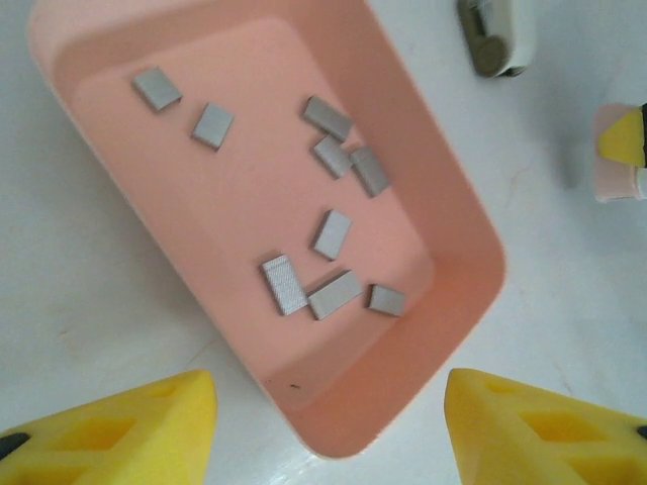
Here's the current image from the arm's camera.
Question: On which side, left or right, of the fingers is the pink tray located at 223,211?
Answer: Should be left.

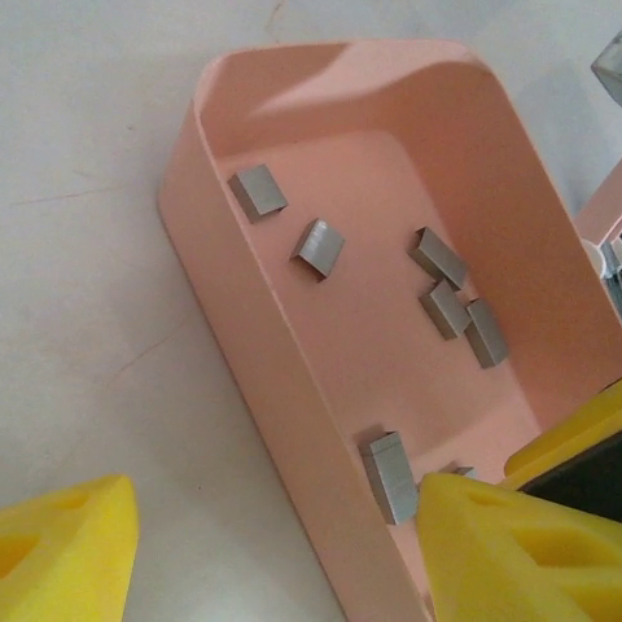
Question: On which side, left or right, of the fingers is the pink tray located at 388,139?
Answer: Should be right.

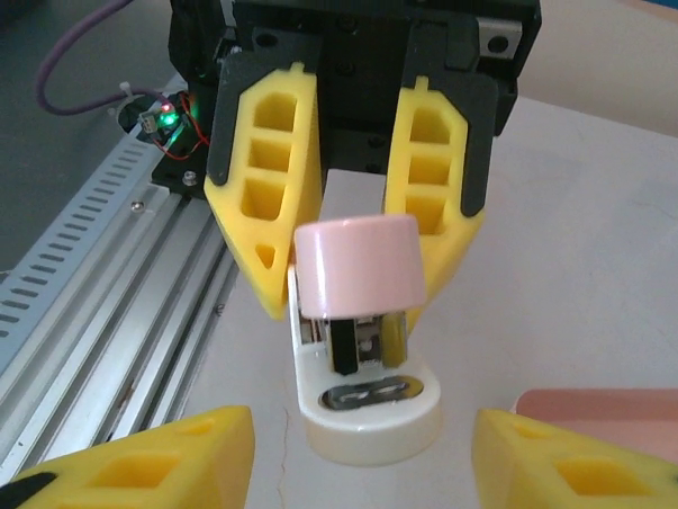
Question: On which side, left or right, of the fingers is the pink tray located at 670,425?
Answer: Should be right.

